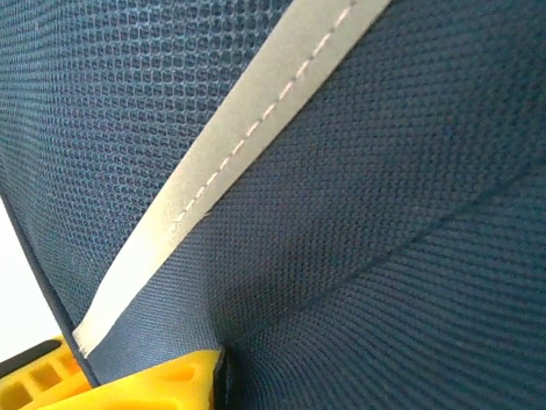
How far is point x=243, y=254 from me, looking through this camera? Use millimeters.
87 millimeters
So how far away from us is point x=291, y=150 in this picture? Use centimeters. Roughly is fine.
8 centimeters
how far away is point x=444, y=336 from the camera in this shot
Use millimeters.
66 millimeters
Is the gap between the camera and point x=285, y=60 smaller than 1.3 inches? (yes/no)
no
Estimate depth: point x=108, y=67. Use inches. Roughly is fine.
3 inches
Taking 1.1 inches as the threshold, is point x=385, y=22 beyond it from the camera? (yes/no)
yes
